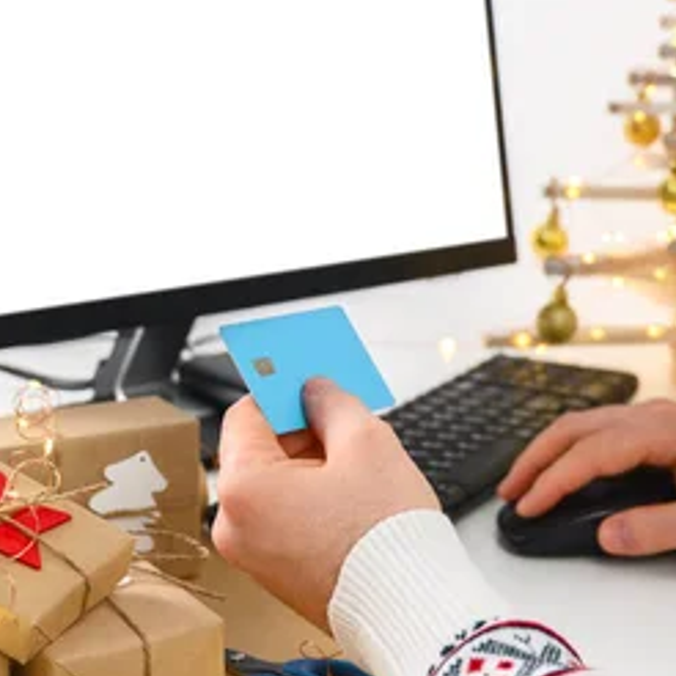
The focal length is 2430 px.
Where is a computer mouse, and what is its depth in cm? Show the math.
Pixel: (583, 515)
Endpoints: (504, 545), (674, 479)
Span in the image = sqrt((674 - 504)^2 + (545 - 479)^2) = 182 px
True span: about 11.1 cm
Distance from the camera = focal length * true span / span in the image = 2430 * 11.1 / 182 = 148.2 cm
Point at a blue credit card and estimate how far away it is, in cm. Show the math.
Pixel: (303, 361)
Endpoints: (229, 350), (380, 372)
Span in the image = sqrt((380 - 229)^2 + (372 - 350)^2) = 153 px
True span: about 8.5 cm
Distance from the camera = focal length * true span / span in the image = 2430 * 8.5 / 153 = 135.0 cm
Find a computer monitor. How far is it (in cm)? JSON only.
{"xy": [119, 61], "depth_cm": 155.6}
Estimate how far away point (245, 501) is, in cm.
126.6
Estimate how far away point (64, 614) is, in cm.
117.6
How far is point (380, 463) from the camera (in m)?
1.254
